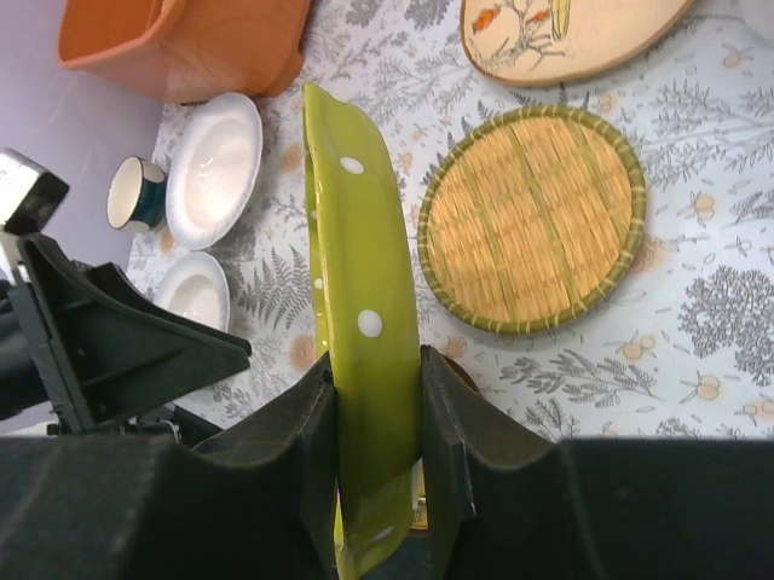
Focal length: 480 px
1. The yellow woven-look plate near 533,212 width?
About 17 centimetres.
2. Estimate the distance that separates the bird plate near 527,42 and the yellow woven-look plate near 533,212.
About 15 centimetres.
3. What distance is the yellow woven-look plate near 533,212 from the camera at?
About 37 centimetres.
